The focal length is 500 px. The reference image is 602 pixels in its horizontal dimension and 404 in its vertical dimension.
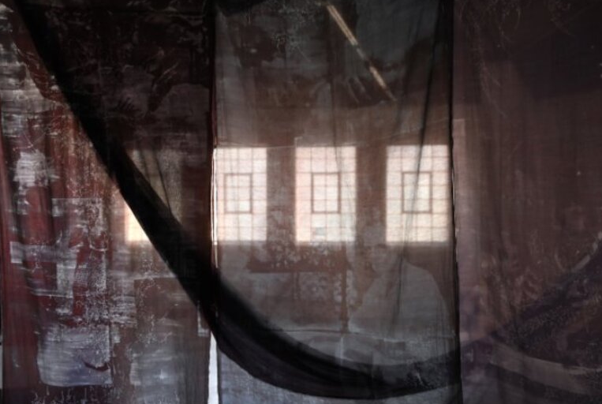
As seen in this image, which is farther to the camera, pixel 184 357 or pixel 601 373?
pixel 184 357

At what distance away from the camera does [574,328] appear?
5.86 feet

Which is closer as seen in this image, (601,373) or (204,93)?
(601,373)

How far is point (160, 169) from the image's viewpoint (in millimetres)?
2198

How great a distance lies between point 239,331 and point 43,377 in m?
0.94

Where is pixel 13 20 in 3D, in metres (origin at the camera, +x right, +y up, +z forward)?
(-1.29, 0.81, 2.18)

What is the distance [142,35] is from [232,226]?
3.09 ft

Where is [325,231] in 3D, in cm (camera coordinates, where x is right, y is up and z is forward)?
(10, -12, 212)

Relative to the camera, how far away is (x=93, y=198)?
222 cm

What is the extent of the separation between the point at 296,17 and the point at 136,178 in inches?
39.1

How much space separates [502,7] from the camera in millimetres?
1867

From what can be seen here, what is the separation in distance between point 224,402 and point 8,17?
198 cm

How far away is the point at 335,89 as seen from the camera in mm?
2106

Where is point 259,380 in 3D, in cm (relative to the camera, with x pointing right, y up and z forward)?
(-18, -78, 219)

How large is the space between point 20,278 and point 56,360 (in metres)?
0.41

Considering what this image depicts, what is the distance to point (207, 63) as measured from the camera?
2195 millimetres

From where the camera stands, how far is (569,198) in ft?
5.83

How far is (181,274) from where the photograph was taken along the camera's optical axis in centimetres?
221

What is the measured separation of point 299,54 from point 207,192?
0.72m

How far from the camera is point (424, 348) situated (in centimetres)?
206

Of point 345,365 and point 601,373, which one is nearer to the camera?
point 601,373
